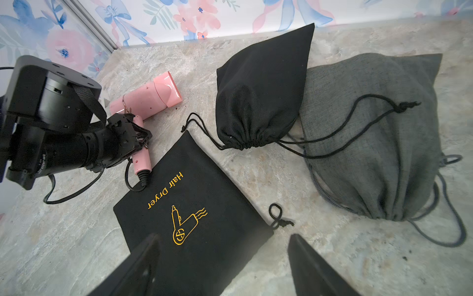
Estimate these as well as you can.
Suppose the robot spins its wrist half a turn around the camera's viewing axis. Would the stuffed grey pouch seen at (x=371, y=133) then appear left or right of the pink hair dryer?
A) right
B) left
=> B
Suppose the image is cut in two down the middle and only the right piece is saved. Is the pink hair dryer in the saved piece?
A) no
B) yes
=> A
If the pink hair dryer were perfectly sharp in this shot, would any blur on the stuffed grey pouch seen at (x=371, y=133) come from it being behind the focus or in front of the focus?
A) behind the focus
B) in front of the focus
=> B
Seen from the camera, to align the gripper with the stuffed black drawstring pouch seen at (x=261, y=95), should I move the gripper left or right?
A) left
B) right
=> B
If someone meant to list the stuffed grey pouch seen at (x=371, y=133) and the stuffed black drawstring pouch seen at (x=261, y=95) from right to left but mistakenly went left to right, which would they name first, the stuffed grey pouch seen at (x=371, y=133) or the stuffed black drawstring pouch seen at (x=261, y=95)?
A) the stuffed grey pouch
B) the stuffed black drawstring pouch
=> B
